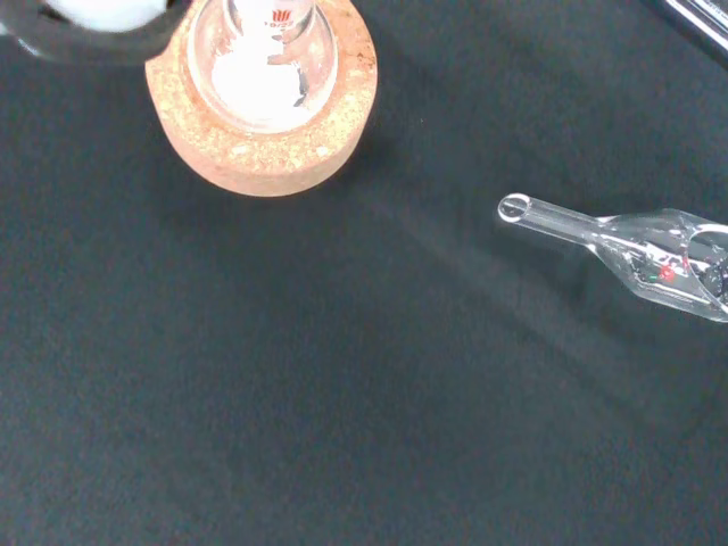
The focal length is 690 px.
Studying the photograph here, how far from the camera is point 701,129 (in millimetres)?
296

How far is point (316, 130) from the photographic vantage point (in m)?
0.240

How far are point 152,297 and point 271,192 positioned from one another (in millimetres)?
57

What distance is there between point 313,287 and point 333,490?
0.073 meters

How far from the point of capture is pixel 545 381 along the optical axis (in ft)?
0.874

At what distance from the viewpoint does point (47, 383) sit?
0.238m

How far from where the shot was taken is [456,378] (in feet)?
0.856

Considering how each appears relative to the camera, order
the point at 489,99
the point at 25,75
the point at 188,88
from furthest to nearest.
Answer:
1. the point at 489,99
2. the point at 25,75
3. the point at 188,88

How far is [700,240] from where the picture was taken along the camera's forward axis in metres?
0.259

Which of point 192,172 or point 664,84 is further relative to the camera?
point 664,84

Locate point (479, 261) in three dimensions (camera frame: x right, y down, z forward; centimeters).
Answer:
(4.4, -0.5, 27.0)

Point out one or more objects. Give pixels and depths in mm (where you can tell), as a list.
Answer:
- round-bottom flask [264,71]: 220 mm
- cork ring [267,137]

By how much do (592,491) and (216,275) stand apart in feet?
0.528

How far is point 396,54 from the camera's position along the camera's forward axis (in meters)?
0.279

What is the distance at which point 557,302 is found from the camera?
27.3 cm

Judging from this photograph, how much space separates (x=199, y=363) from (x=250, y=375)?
0.061 ft

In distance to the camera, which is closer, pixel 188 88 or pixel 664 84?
pixel 188 88

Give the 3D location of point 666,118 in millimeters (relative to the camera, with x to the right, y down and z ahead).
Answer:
(125, -65, 294)
